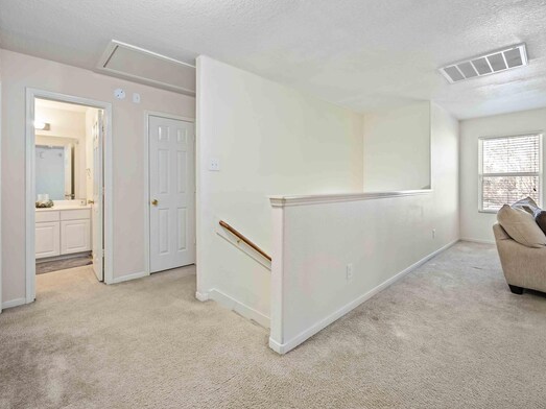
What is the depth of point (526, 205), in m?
3.256
